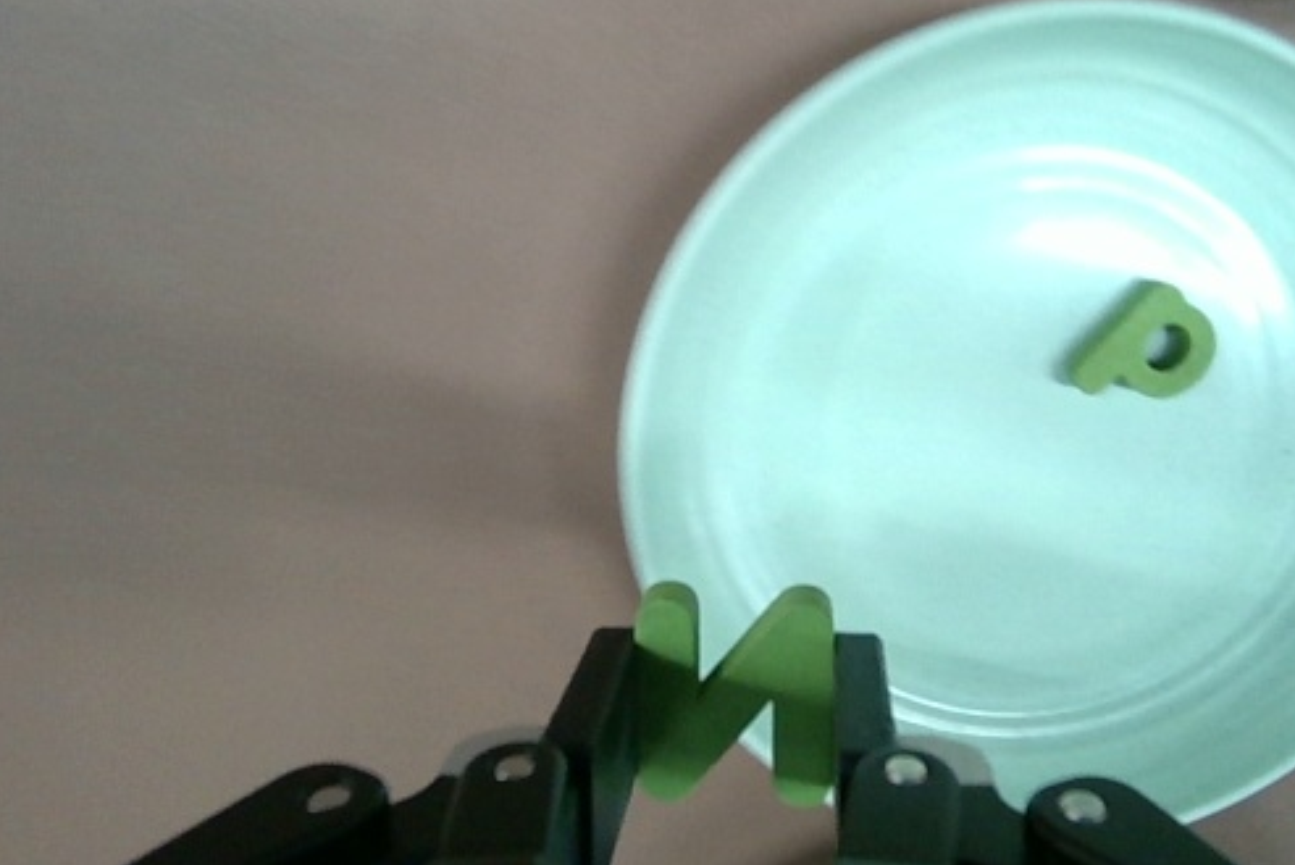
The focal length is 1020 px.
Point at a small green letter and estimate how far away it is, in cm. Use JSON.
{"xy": [1154, 343], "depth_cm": 24.1}
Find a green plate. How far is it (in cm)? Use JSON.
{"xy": [1149, 592], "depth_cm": 25.7}
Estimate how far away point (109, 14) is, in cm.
22.0
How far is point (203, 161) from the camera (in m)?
0.23
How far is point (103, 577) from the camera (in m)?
0.24
